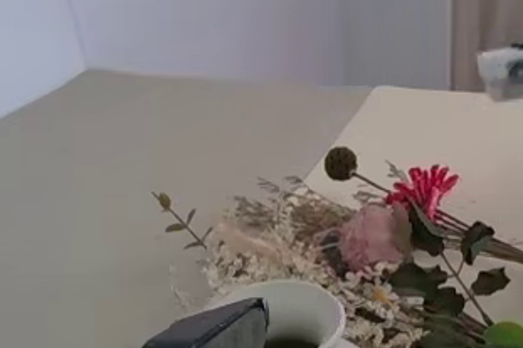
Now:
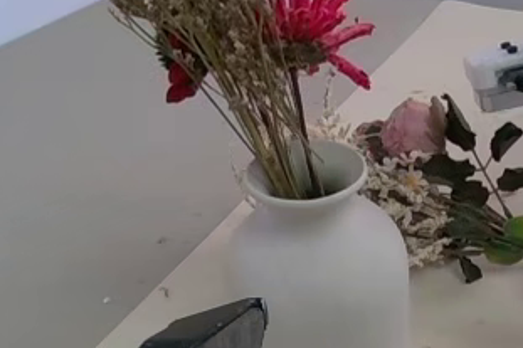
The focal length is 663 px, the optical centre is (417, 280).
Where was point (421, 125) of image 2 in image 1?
[383, 232]
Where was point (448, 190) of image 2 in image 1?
[420, 301]
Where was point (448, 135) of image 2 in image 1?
[413, 241]
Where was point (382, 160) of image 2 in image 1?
[345, 275]
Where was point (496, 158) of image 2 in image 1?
[469, 262]
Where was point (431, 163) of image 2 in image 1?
[398, 274]
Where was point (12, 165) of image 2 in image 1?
out of view
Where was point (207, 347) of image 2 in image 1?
on the gripper
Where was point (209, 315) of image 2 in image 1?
on the gripper
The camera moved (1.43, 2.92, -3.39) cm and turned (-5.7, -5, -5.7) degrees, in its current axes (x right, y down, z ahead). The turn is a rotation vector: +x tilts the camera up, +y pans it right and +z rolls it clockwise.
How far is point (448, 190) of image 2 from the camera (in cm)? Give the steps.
Match in image 1: (420, 301)
Lens distortion: small
Corrected for the turn = (420, 301) rotated by (5.7, 5, 5.7) degrees = (479, 238)
Parallax in y = 238 - 190 = 48 px
Pixels from centre = 238 - 280 = -42 px
Depth = (focal length × move down - pixels from centre × move ahead) / parallax = (663 × 2.92 - (-42) × (-3.39)) / 48 = (1935.96 - 142.38) / 48 = 1793.58 / 48 = 37.4 cm
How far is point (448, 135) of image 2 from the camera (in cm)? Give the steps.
Match in image 1: (413, 241)
Lens distortion: small
Corrected for the turn = (413, 241) rotated by (5.7, 5, 5.7) degrees = (478, 177)
Parallax in y = 177 - 135 = 42 px
Pixels from centre = 177 - 280 = -103 px
Depth = (focal length × move down - pixels from centre × move ahead) / parallax = (663 × 2.92 - (-103) × (-3.39)) / 42 = (1935.96 - 349.17) / 42 = 1586.79 / 42 = 37.8 cm
